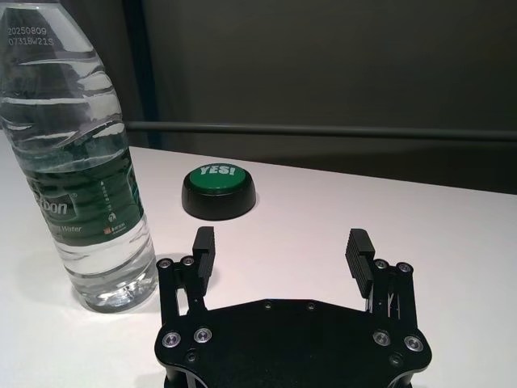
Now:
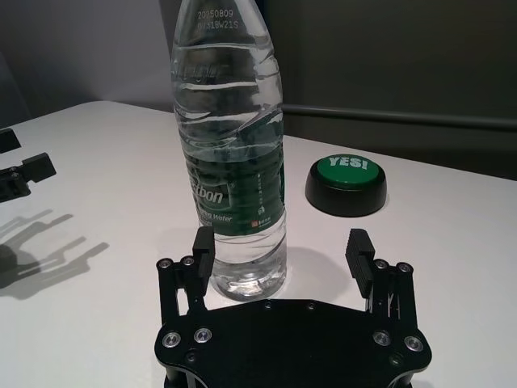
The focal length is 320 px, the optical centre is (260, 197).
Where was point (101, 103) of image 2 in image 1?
out of view
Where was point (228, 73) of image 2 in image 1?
[49, 88]
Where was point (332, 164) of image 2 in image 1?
[202, 173]
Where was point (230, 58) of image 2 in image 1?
[49, 73]
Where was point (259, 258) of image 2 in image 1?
[120, 265]
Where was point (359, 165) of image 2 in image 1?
[227, 171]
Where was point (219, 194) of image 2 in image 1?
[63, 205]
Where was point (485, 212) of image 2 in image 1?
[335, 203]
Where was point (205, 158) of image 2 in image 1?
[41, 170]
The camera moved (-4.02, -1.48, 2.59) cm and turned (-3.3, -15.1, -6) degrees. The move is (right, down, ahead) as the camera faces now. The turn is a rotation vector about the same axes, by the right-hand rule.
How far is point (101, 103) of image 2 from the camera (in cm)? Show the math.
Match in image 1: out of view, so can't triangulate
Estimated depth ~ 73.0 cm
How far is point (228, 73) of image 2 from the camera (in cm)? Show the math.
Match in image 1: (49, 88)
Lens distortion: small
Without the rotation = (49, 88) rotated by (3.3, 15.1, 6) degrees = (163, 66)
Shift in x = 163 - 228 = -65 px
Pixels from centre = 163 - 260 = -97 px
Depth = (focal length * move right - pixels from centre * move ahead) / shift = (320 * (-4.02) - (-97) * 2.59) / (-65) = (-1286.4 - (-251.23)) / (-65) = -1035.17 / (-65) = 15.9 cm
